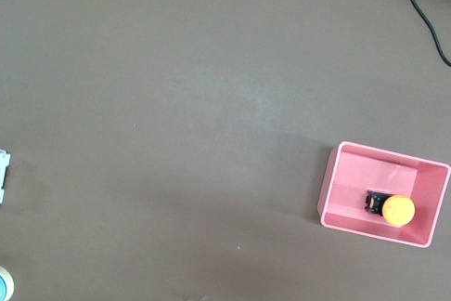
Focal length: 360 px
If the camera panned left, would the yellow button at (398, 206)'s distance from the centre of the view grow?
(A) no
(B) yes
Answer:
B
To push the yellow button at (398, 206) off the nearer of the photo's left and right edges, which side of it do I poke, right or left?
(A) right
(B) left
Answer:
B
